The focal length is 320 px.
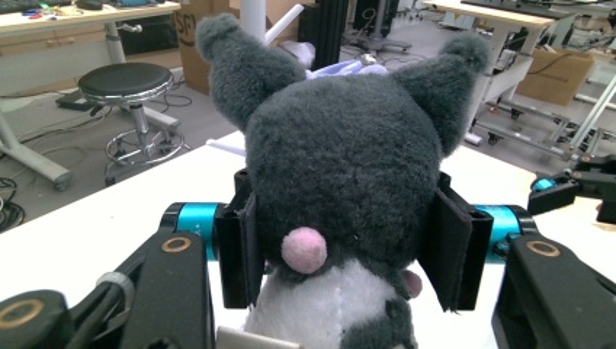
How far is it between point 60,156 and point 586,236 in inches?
72.38

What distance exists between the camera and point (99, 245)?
1.038 ft

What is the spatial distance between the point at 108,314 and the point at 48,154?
1816 mm

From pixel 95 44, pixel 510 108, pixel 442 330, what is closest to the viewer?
pixel 442 330

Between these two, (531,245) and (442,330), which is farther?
(442,330)

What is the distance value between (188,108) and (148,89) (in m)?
0.895

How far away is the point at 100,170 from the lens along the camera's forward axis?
4.545 feet

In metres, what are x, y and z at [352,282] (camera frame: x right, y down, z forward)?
(0.010, 0.024, 0.070)

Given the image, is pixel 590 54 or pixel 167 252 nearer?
pixel 167 252

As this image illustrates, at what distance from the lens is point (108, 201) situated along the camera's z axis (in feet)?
1.215

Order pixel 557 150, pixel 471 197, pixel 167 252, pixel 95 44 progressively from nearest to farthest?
pixel 167 252
pixel 471 197
pixel 95 44
pixel 557 150

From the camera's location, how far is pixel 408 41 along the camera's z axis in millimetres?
3816

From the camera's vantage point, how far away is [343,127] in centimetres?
7.5

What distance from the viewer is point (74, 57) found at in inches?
58.11

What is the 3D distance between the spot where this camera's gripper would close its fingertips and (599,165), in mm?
272

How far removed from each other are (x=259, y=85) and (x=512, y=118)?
102.17 inches

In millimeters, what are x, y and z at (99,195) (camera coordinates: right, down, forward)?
(-253, 25, 379)

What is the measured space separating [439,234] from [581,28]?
4935 millimetres

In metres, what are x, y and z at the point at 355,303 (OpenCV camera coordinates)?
(0.010, 0.028, 0.068)

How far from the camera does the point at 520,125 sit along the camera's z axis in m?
2.113

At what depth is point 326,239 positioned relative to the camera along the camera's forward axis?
75 millimetres

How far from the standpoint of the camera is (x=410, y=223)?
0.256 ft

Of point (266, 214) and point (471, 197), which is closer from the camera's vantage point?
point (266, 214)

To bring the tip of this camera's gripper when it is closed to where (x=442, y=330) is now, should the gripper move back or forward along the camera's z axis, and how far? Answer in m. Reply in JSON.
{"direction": "forward", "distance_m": 0.160}

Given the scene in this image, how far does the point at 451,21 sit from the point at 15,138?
5.334 meters

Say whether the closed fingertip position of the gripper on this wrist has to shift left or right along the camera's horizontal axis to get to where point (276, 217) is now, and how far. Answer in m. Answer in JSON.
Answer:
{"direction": "left", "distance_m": 0.017}

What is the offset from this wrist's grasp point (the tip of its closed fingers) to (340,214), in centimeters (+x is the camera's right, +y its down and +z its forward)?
(-0.2, 0.2, -4.0)
